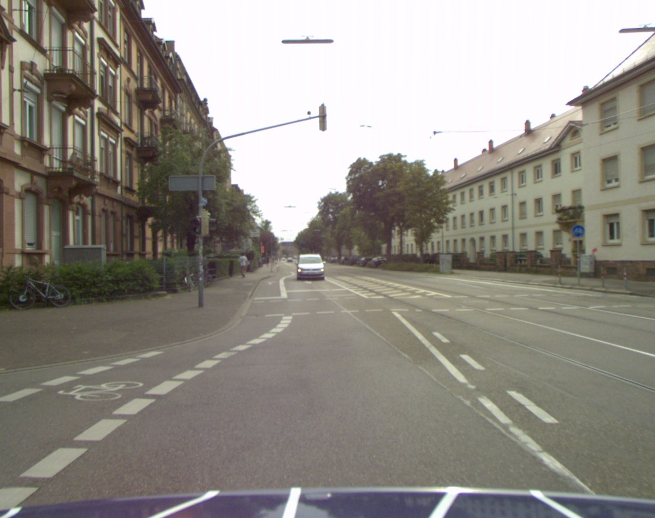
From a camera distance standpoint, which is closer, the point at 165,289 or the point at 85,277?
the point at 85,277

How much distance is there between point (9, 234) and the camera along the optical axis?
545 inches

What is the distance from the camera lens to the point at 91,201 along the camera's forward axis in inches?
811

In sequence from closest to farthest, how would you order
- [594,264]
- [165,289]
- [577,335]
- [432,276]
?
[577,335] → [165,289] → [594,264] → [432,276]

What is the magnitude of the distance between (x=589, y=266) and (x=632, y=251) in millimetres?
2800

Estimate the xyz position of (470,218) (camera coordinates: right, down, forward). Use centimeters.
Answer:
(1705, -495, 5833)

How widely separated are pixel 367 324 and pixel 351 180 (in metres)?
42.8

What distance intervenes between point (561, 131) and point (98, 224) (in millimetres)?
39601

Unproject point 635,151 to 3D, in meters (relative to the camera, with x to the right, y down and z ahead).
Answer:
(14.92, -5.23, 23.95)

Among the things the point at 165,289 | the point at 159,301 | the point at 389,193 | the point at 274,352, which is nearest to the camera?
the point at 274,352

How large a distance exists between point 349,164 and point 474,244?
18.1 meters

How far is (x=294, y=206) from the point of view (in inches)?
2601

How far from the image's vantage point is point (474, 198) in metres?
57.1

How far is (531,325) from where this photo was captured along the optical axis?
1099 centimetres

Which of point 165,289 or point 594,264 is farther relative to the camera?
point 594,264

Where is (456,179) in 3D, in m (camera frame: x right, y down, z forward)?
(17.49, -11.02, 66.10)

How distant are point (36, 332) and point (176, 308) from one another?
527cm

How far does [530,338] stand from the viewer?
30.8 ft

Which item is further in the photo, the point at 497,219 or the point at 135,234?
the point at 497,219

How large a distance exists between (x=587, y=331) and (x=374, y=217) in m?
55.2

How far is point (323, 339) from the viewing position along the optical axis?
9.24 meters

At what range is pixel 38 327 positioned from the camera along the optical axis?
10624 mm

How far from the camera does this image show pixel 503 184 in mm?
50148
